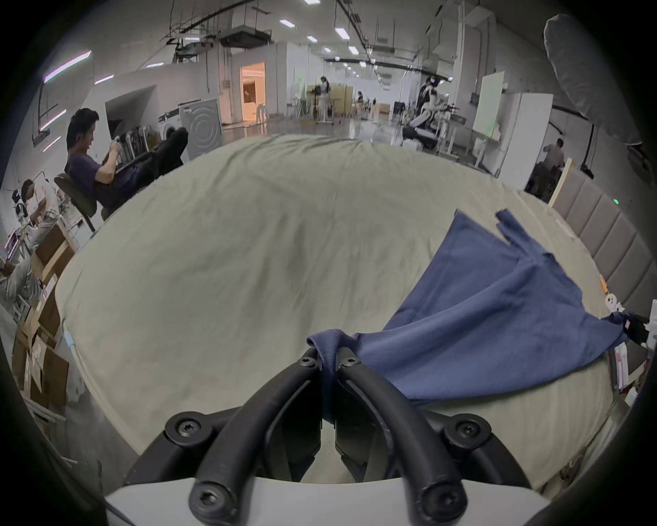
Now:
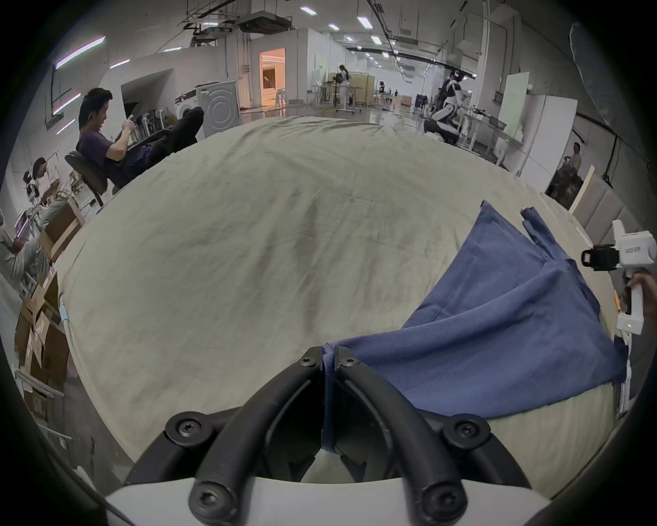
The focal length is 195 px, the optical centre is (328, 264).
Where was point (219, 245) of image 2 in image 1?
[219, 270]
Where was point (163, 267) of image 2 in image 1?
[168, 292]
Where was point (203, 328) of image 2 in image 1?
[213, 345]
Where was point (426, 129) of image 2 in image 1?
[405, 136]
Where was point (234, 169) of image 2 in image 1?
[223, 195]
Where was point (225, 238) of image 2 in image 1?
[224, 264]
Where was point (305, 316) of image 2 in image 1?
[301, 328]
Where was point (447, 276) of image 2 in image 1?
[420, 284]
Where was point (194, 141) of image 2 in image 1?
[180, 163]
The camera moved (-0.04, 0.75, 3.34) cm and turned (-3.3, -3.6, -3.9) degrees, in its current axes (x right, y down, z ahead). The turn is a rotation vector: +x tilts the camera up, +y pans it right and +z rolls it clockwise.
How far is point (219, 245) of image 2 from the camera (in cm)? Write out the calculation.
Same point in image 1: (219, 270)
Lens distortion: too large to triangulate
Estimated depth: about 20.3 cm
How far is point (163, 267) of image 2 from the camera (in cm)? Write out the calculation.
Same point in image 1: (168, 292)
Lens distortion: too large to triangulate
Estimated depth: about 17.8 cm
